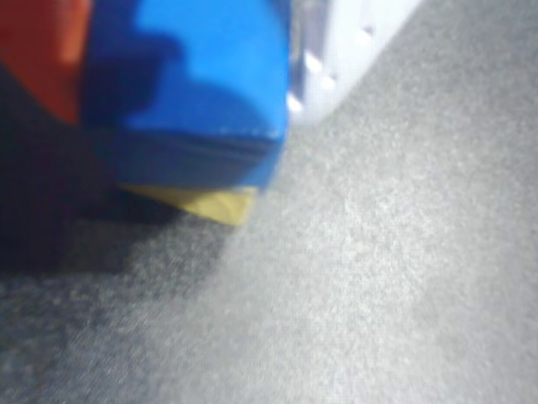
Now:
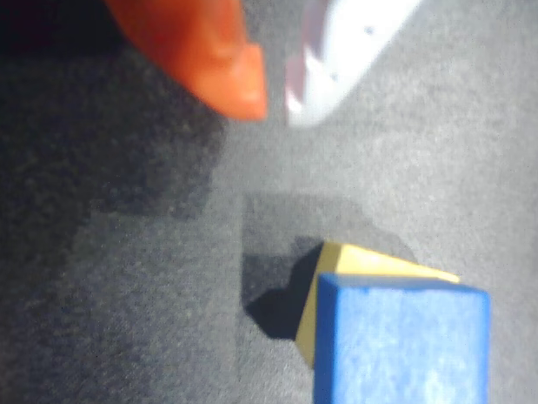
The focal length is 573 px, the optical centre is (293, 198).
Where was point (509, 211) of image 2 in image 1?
[371, 119]
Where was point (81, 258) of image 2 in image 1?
out of view
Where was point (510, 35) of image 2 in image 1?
out of view
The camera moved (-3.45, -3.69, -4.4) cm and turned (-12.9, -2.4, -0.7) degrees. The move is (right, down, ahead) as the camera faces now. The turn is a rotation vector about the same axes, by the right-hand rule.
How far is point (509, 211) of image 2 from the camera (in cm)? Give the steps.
Same point in image 1: (371, 119)
Lens distortion: small
Corrected for the turn = (371, 119) rotated by (12.9, 2.4, 0.7) degrees = (403, -19)
Shift in y = -19 − 211 = -230 px
Pixels from centre = -19 − 198 = -217 px
Depth = (focal length × move down − pixels from centre × move ahead) / shift = (573 × (-3.69) − (-217) × (-4.4)) / (-230) = (-2114.37 − 954.8) / (-230) = -3069.17 / (-230) = 13.3 cm
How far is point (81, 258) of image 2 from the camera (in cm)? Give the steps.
Same point in image 1: out of view, so can't triangulate
Depth by eye ≈ 11.5 cm
